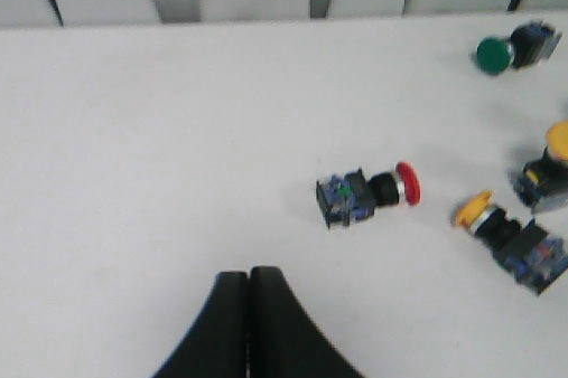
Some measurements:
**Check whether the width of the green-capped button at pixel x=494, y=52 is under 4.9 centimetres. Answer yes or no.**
yes

